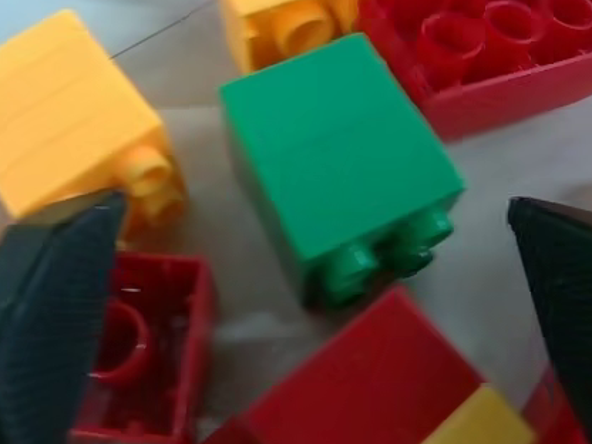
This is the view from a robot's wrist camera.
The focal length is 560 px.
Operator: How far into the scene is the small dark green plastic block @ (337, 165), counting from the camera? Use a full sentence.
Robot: The small dark green plastic block @ (337, 165) has a depth from the camera of 3.9 inches.
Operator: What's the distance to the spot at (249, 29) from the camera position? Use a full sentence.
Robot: From the viewpoint of this photo, the spot at (249, 29) is 4.6 inches away.
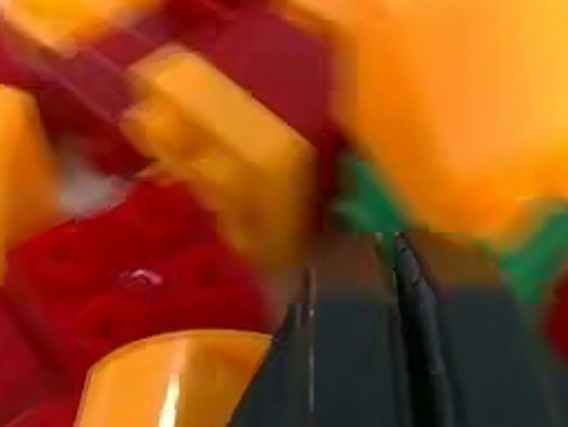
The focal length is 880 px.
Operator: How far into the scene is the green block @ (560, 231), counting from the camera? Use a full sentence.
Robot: The green block @ (560, 231) has a depth from the camera of 4.8 inches.
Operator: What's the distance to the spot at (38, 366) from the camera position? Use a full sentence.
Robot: From the viewpoint of this photo, the spot at (38, 366) is 5.1 inches away.
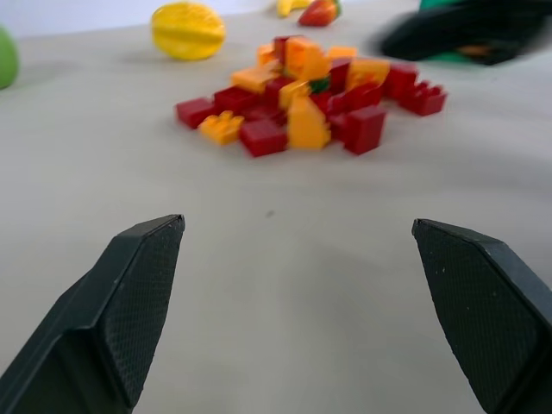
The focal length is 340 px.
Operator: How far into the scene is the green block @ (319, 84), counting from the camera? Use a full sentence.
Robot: The green block @ (319, 84) has a depth from the camera of 12.1 inches.
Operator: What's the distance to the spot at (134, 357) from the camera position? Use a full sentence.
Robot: From the viewpoint of this photo, the spot at (134, 357) is 2.6 inches away.
